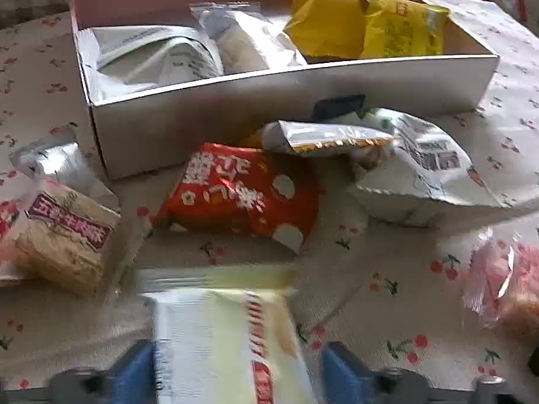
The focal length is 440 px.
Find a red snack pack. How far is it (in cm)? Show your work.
Location: (240, 191)
Endpoints: (179, 182), (318, 208)
Apparent span = √((318 − 179)² + (208 − 182)²) = 141 px
Real span ≈ 6.1 cm
Depth = focal length × real span ÷ apparent span = 440 × 6.1 ÷ 141 = 19.0 cm
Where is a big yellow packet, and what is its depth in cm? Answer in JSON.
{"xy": [401, 27], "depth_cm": 24.7}
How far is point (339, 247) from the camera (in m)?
0.189
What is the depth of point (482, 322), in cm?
16.8
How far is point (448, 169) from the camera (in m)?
0.179
